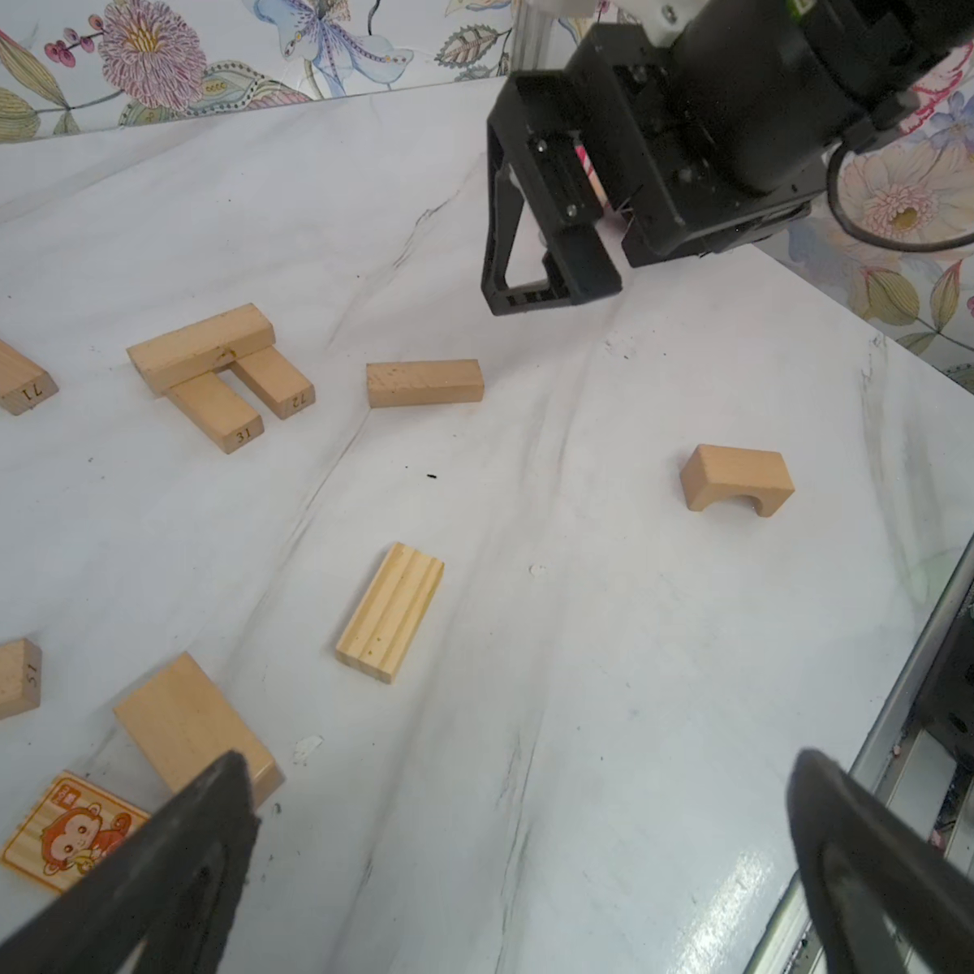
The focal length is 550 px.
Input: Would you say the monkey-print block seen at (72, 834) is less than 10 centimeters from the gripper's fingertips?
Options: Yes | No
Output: No
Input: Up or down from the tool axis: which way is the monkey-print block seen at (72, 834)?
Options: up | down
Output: down
